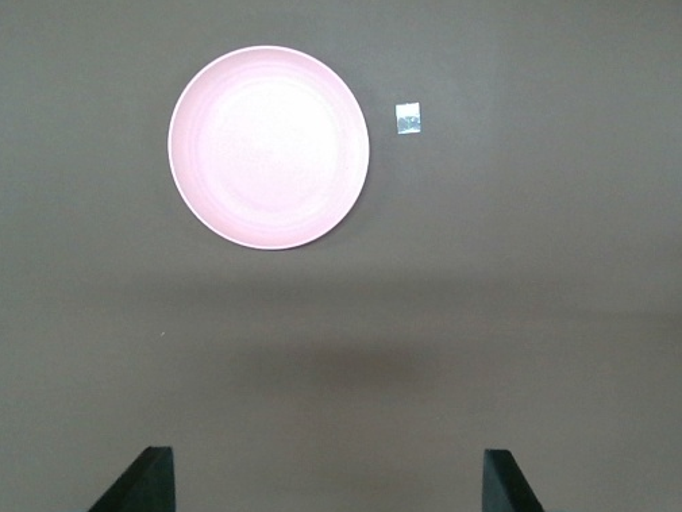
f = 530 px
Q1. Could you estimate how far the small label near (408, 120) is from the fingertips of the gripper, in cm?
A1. My estimate: 43.6 cm.

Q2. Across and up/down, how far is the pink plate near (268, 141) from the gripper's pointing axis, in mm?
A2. It's 88 mm to the left and 154 mm up.

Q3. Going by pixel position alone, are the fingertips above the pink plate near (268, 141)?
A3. No.

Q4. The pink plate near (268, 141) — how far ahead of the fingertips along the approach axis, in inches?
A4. About 15.2 in along the axis.

